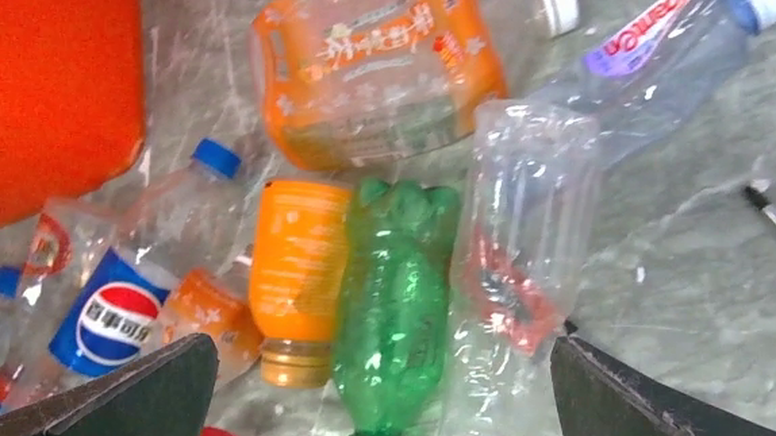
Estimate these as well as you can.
Rotate the picture so its left edge becomes the top. Is the Pepsi bottle seen at x=181, y=220 now above or below the green bottle seen at x=388, y=355?
above

Sweeping a ruler's edge top-to-bottom across the picture, which object does it meet first, the Pepsi bottle seen at x=181, y=220 or the green bottle seen at x=388, y=355?
the Pepsi bottle

Is it wrong to say that the orange juice bottle seen at x=300, y=234 sits right of the Pepsi bottle seen at x=181, y=220 from the camera's point of view?
no

